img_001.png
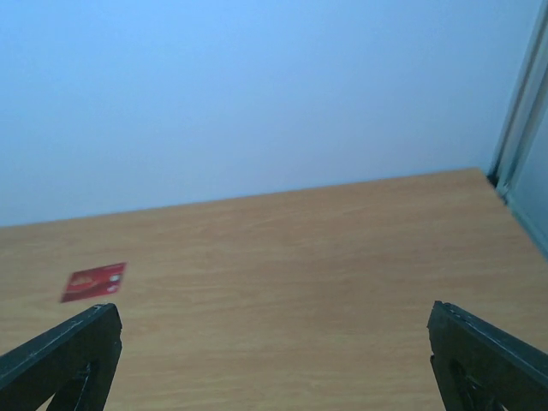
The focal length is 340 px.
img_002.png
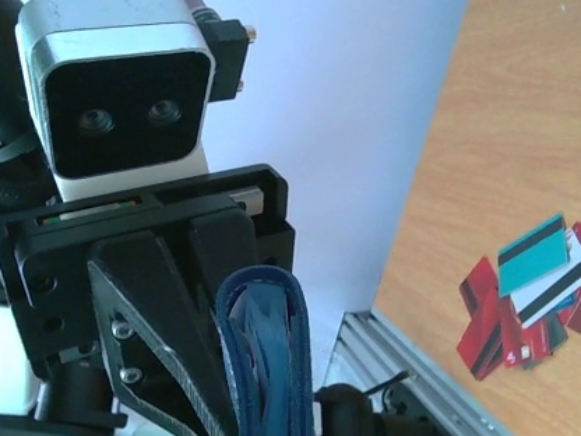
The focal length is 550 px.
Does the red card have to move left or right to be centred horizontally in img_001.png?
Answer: right
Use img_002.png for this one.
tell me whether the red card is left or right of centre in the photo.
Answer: right
